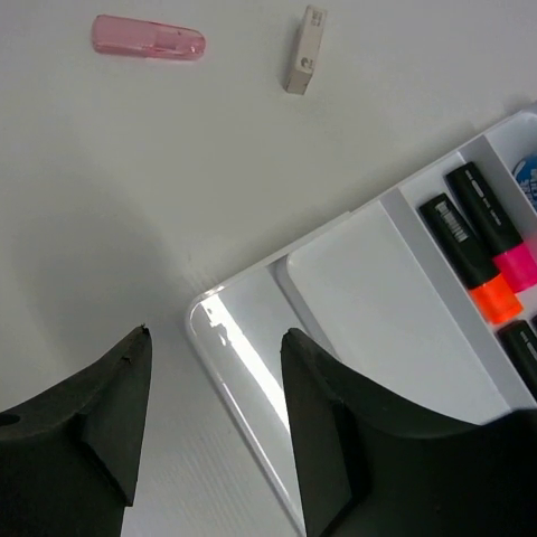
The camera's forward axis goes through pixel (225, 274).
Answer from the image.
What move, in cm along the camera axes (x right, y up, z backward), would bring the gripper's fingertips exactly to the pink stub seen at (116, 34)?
(-7.9, 20.2, -17.9)
